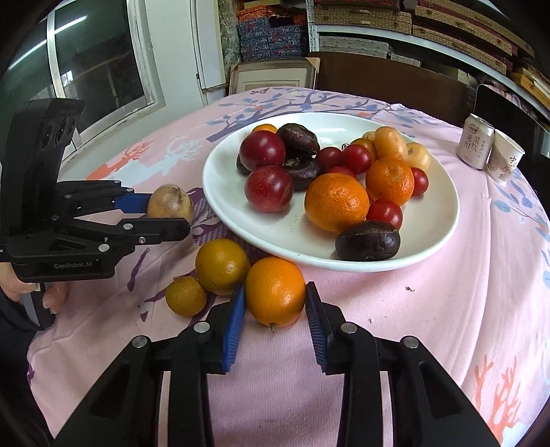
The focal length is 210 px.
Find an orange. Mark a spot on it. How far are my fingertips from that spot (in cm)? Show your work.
Where the fingertips would meet: at (278, 292), depth ≈ 12.9 cm
Orange: at (337, 200), depth ≈ 13.4 cm
Ahead = object depth - fingertip depth = 13.4 - 12.9 = 0.5 cm
Right of the fingertips ≈ 3.9 cm
Down from the fingertips ≈ -5.8 cm
Total distance = √(ahead² + right² + down²) = √(0.5² + 3.9² + (-5.8)²) = 7.0 cm
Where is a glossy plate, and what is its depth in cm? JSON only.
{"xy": [287, 235], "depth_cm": 16.2}
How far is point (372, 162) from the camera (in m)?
0.180
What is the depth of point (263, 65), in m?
1.047
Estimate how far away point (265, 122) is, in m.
0.258
